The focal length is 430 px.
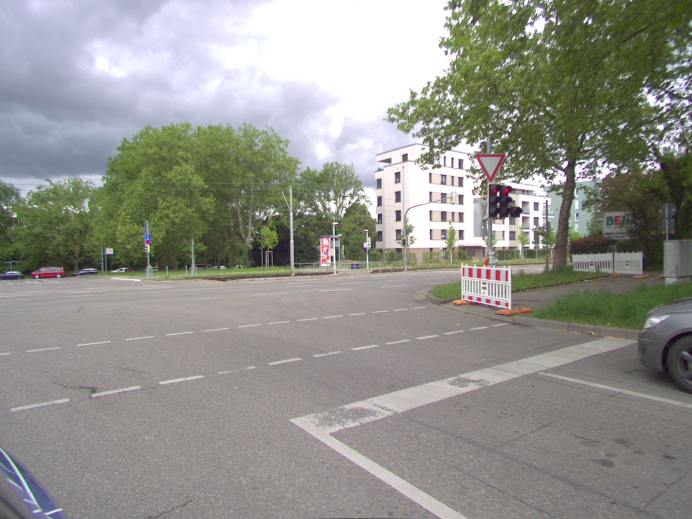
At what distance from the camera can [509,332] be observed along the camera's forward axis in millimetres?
7760

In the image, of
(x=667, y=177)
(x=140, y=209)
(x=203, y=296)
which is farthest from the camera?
(x=140, y=209)

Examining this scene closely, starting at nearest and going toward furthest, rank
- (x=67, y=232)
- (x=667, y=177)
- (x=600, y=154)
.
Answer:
(x=600, y=154) < (x=667, y=177) < (x=67, y=232)

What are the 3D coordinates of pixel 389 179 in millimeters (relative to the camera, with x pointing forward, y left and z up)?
(67167, -6956, 12178)

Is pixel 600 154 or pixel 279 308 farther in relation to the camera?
pixel 600 154

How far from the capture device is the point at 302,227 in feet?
200

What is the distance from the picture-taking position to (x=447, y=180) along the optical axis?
2727 inches

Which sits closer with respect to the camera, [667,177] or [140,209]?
[667,177]

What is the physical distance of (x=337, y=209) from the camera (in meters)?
62.4

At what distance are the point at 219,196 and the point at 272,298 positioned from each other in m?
50.2

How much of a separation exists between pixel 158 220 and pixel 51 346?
4566cm

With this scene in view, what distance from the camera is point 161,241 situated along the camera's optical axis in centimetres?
4975

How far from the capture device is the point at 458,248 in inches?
2614

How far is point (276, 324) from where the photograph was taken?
9.33 meters

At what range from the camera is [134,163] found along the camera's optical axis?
4885 cm

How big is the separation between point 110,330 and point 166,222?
129 feet

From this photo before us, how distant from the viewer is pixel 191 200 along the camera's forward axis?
163 ft

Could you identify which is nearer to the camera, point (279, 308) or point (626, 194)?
point (279, 308)

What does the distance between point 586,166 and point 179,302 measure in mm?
20310

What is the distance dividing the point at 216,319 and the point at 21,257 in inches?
3316

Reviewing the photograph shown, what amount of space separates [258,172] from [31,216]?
43716 mm

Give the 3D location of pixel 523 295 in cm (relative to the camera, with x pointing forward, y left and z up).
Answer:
(1339, -561, -110)

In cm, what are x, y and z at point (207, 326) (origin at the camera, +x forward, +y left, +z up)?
(928, 292, -139)
